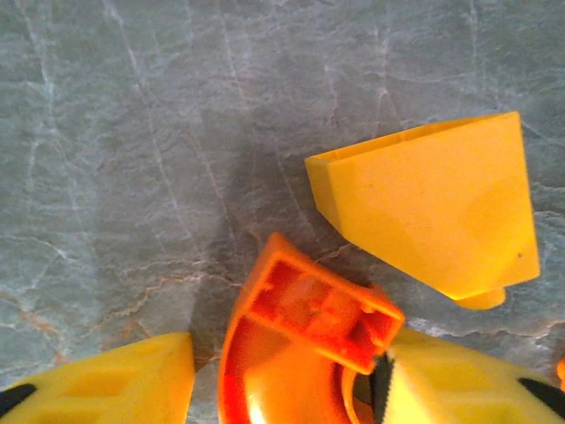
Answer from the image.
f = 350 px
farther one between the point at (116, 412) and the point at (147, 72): point at (147, 72)
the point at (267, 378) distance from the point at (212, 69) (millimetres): 75
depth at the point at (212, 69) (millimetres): 80
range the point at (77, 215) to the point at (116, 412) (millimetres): 48
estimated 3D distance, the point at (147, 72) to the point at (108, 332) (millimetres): 66
